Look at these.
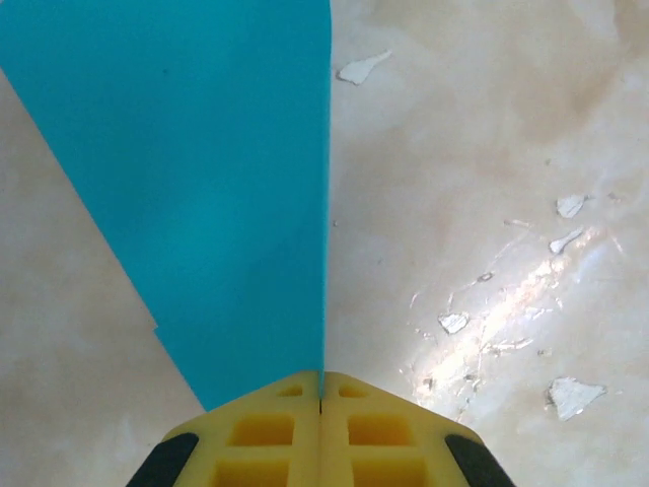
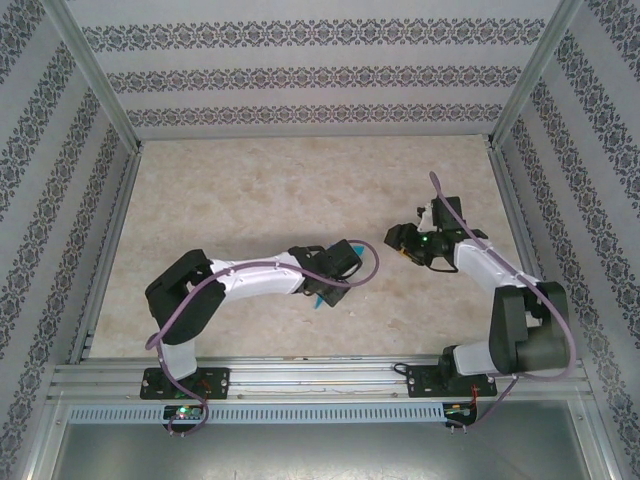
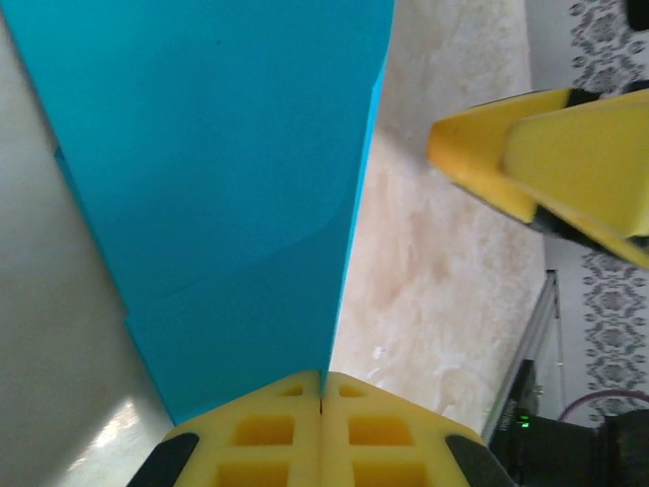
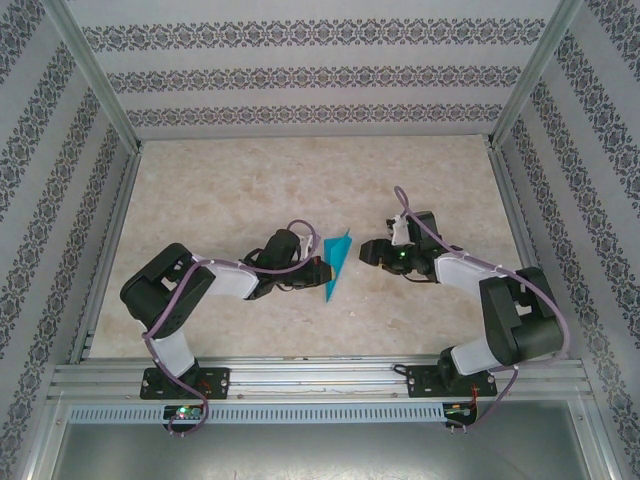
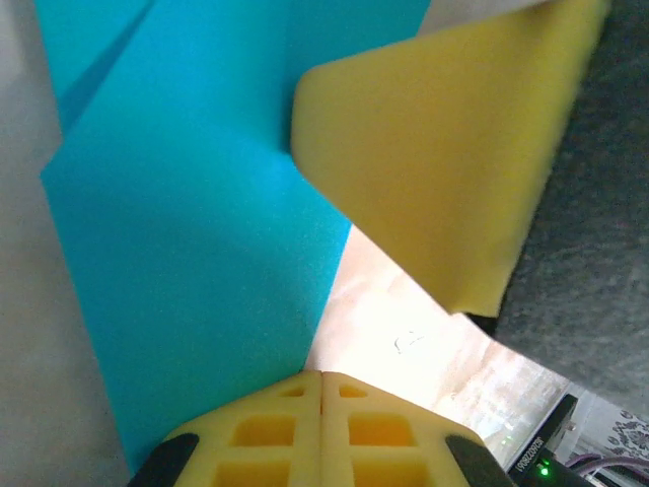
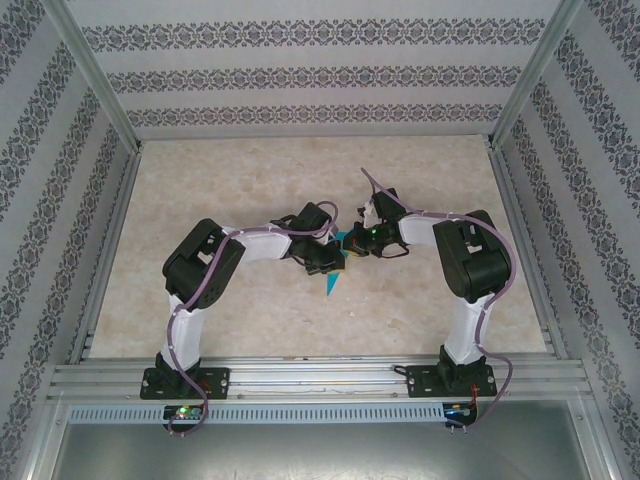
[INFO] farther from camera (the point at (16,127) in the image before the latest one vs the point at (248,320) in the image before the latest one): the point at (248,320) in the image before the latest one
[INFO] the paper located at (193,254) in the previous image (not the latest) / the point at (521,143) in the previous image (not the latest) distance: 4.4cm
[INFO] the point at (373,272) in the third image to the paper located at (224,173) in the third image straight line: 11.1cm
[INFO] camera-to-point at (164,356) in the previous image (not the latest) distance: 6.0cm
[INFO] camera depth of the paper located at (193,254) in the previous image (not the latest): 5.8cm
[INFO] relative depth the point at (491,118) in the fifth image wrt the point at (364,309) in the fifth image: -6.1cm
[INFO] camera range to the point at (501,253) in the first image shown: 11.6cm
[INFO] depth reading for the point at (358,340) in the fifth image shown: 10.2cm
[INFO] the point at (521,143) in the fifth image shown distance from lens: 3.7cm
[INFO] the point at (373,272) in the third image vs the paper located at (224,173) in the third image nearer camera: the paper located at (224,173) in the third image
